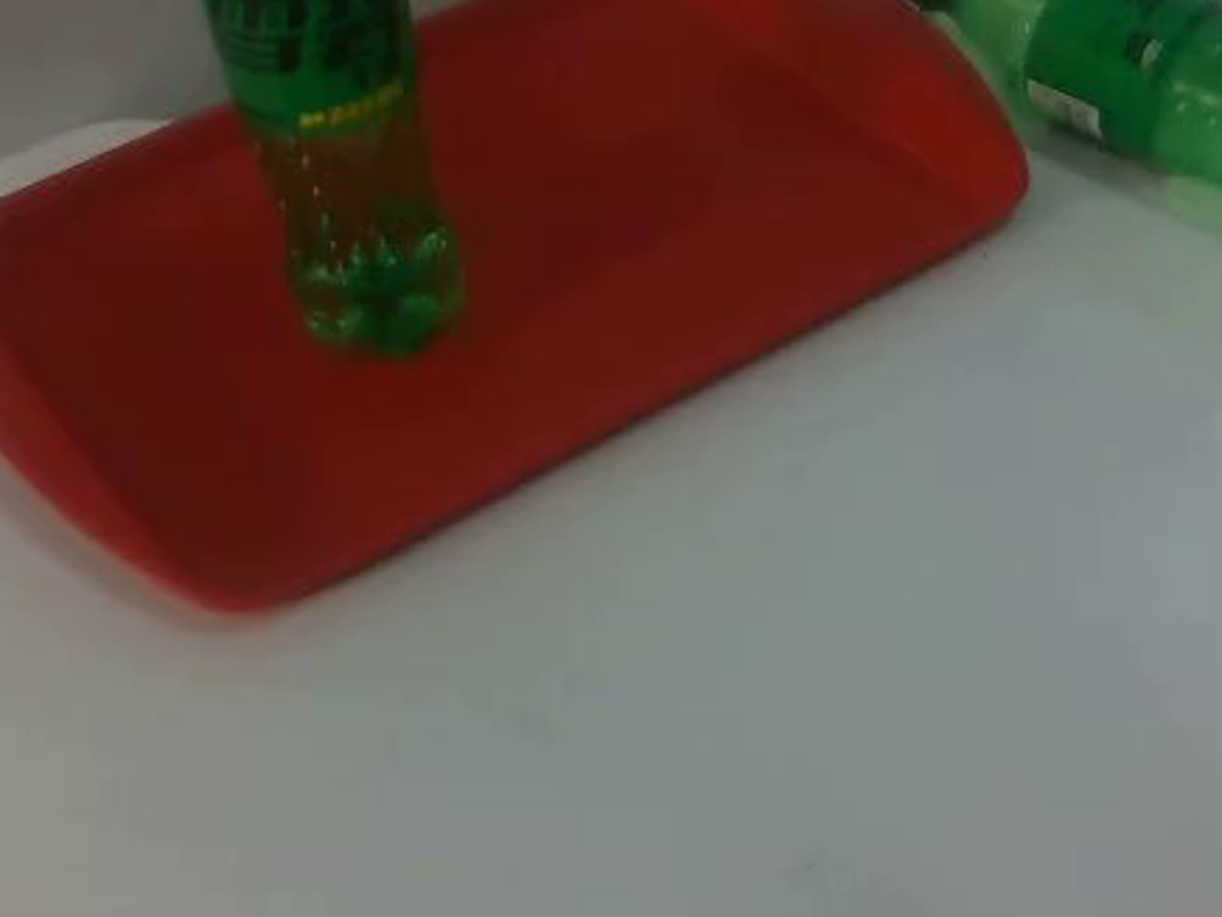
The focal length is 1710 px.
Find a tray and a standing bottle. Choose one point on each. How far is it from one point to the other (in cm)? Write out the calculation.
Tray: pixel (657, 231), depth ≈ 64.6 cm
Standing bottle: pixel (334, 147), depth ≈ 54.2 cm
Gap across the image ≈ 10.2 cm
Depth gap = 64.6 - 54.2 = 10.4 cm
Straight-line distance = √(gap across the image² + depth gap²) = √(10.2² + 10.4²) = 14.6 cm
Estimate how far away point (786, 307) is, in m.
0.607
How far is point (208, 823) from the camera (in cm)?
49.2
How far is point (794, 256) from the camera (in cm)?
62.9
